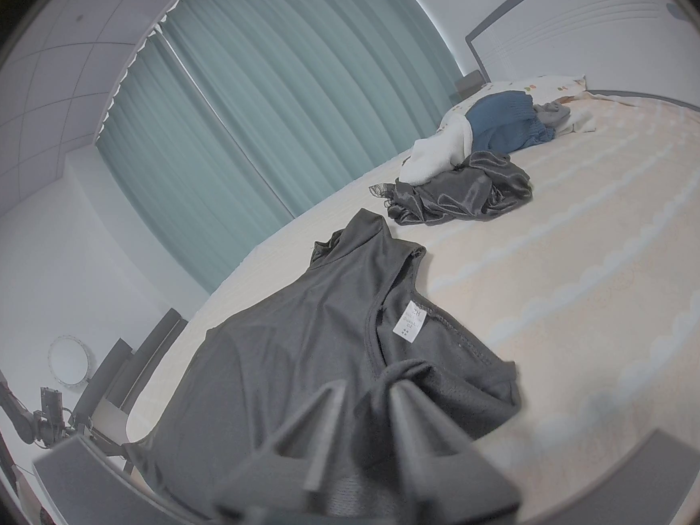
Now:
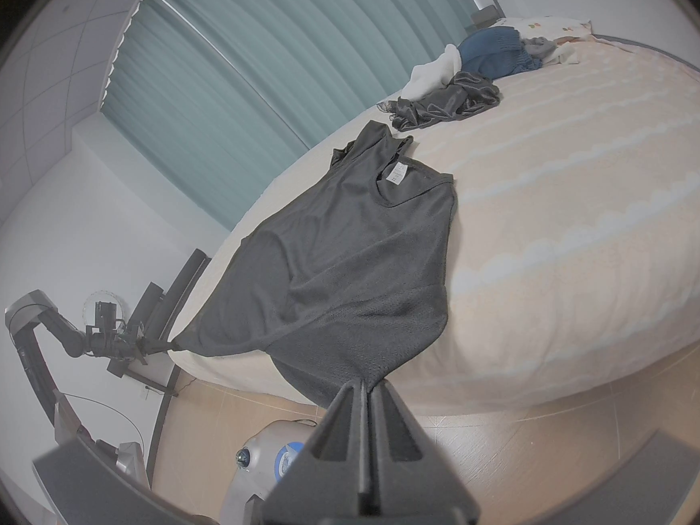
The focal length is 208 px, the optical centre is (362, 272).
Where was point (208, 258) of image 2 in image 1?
[183, 321]
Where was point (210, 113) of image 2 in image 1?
[198, 169]
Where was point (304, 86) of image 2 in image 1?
[292, 152]
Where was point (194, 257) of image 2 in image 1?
[168, 317]
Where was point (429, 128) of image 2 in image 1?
[440, 227]
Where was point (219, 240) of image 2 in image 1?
[195, 304]
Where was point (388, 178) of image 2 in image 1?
[395, 327]
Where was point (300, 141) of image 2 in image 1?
[285, 208]
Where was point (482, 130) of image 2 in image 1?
[530, 248]
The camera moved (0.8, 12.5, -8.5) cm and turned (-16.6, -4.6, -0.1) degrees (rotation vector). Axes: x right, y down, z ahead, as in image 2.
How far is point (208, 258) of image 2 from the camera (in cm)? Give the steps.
In image 1: (183, 321)
Lens distortion: too large to triangulate
Depth: about 210.5 cm
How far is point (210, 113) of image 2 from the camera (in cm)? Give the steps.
In image 1: (198, 169)
Lens distortion: too large to triangulate
Depth: about 131.9 cm
